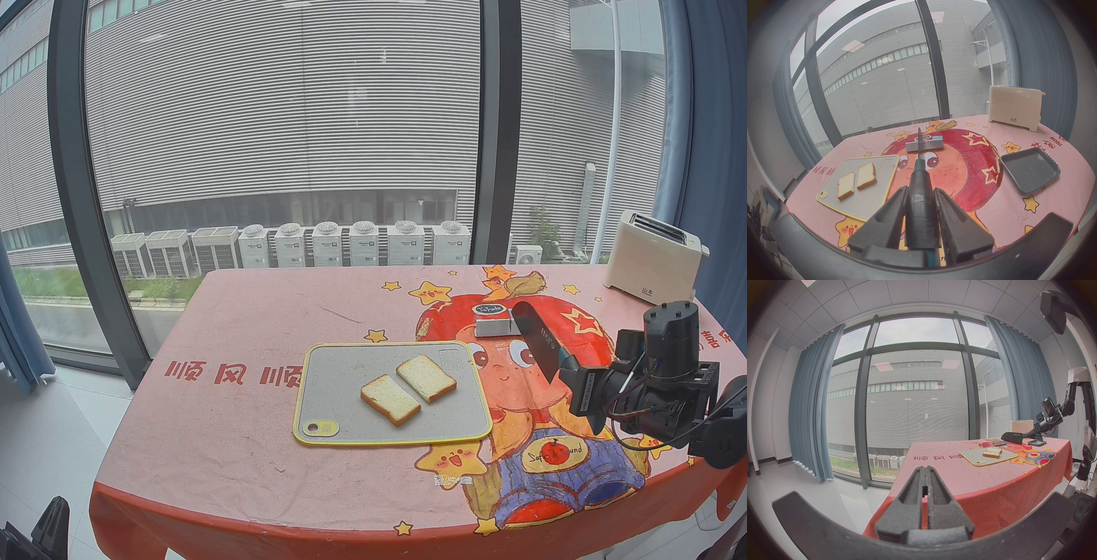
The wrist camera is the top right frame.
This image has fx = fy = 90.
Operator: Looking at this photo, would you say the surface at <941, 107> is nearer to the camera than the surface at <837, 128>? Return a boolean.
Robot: True
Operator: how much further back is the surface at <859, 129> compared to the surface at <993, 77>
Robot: ~432 mm.
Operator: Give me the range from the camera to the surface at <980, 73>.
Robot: ~654 mm.
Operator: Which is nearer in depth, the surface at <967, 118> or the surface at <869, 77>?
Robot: The surface at <967, 118>.
